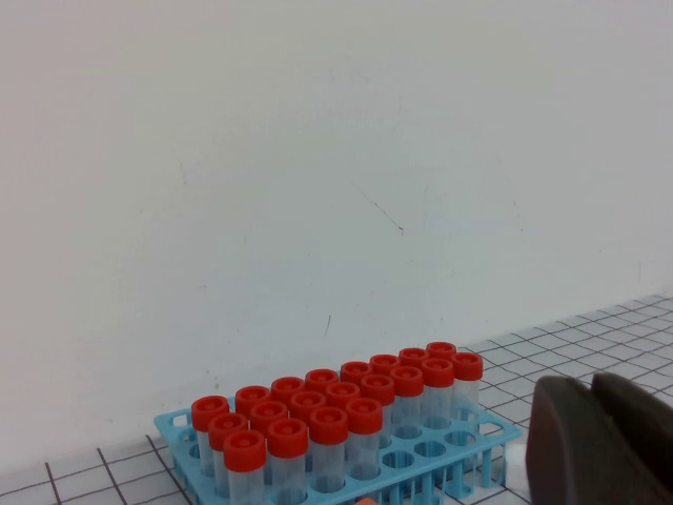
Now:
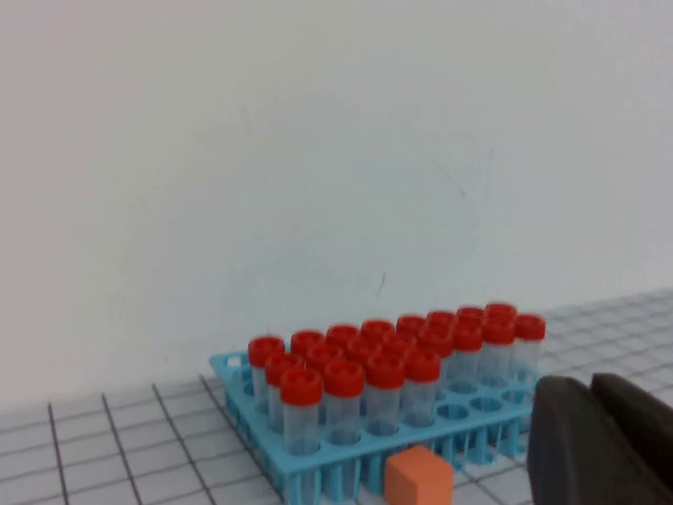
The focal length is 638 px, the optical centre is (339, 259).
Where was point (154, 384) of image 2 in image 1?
[99, 449]
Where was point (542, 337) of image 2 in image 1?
[479, 376]
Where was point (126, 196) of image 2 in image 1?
[61, 260]
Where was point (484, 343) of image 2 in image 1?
[425, 387]
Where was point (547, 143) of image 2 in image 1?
[477, 181]
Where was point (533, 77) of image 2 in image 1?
[459, 119]
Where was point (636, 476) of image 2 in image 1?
on the gripper
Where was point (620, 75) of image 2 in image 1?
[541, 112]
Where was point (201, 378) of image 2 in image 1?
[148, 438]
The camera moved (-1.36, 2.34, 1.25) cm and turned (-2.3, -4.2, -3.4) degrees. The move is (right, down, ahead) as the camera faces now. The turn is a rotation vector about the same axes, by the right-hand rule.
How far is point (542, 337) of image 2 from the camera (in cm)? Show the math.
Same point in image 1: (479, 376)
Lens distortion: small
Corrected for the turn = (479, 376) rotated by (2.3, 4.2, 3.4) degrees = (521, 361)
Shift in y = 361 - 337 = 24 px
Pixels from centre = 361 - 259 = 102 px
Depth = (focal length × move down - pixels from centre × move ahead) / shift = (638 × 2.34 - 102 × 1.25) / 24 = (1492.92 - 127.5) / 24 = 1365.42 / 24 = 56.9 cm
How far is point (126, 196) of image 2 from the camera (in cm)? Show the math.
Same point in image 1: (61, 260)
Lens distortion: small
Corrected for the turn = (61, 260) rotated by (2.3, 4.2, 3.4) degrees = (116, 220)
Shift in y = 220 - 196 = 24 px
Pixels from centre = 220 - 259 = -39 px
Depth = (focal length × move down - pixels from centre × move ahead) / shift = (638 × 2.34 - (-39) × 1.25) / 24 = (1492.92 - (-48.75)) / 24 = 1541.67 / 24 = 64.2 cm
